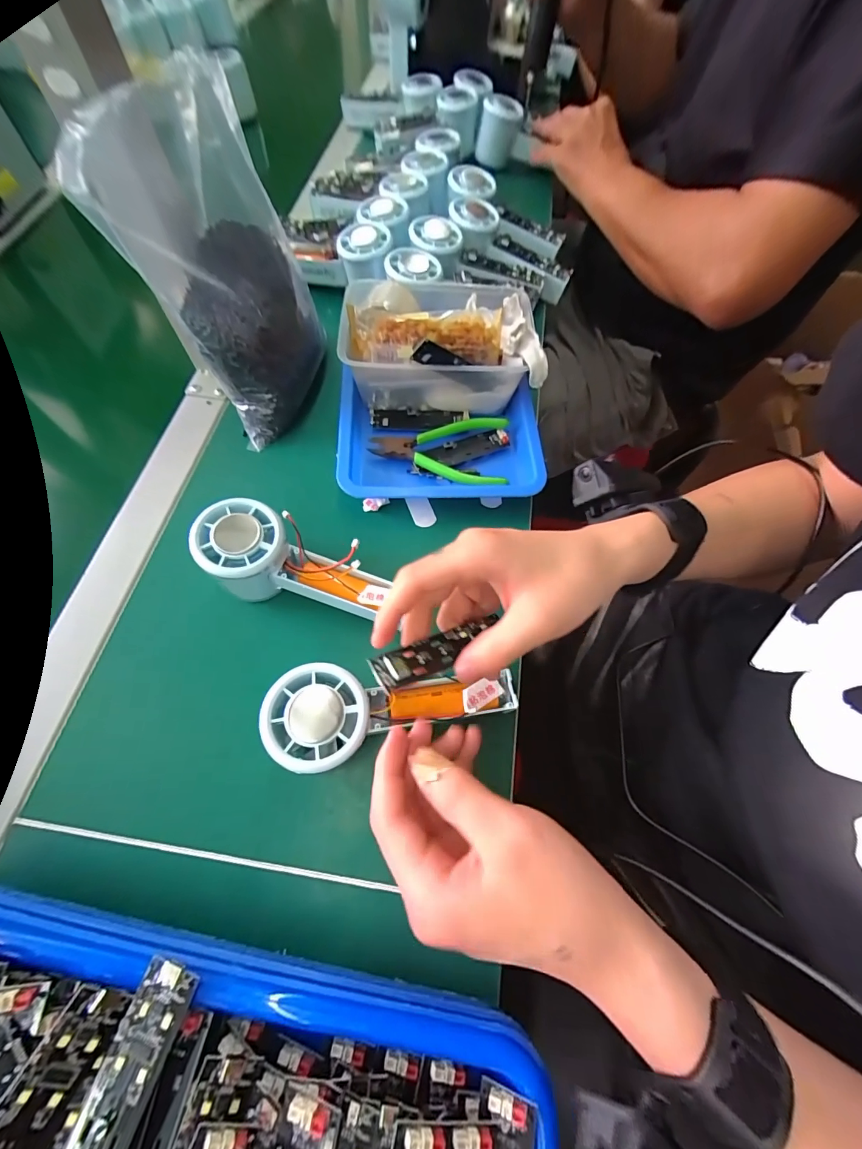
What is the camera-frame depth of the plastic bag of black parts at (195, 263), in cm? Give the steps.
Edge pixels: (113, 88), (293, 425)
Actual span across the line of sight ≈ 29.9 cm
Apparent span = √((293 - 113)² + (425 - 88)²) = 382 px
Focal length ≈ 410 px
Distance = focal length · actual span / apparent span = 410 · 29.9 / 382 = 32.1 cm
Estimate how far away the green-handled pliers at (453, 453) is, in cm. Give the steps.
Edge pixels: (370, 443), (510, 443)
Actual span across the line of sight ≈ 12.3 cm
Apparent span = 510 - 370 = 140 px
Distance = focal length · actual span / apparent span = 410 · 12.3 / 140 = 36.0 cm
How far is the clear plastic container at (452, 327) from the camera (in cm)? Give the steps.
Edge pixels: (339, 356), (527, 364)
Actual span across the line of sight ≈ 17.2 cm
Apparent span = √((527 - 339)² + (364 - 356)²) = 188 px
Distance = focal length · actual span / apparent span = 410 · 17.2 / 188 = 37.5 cm
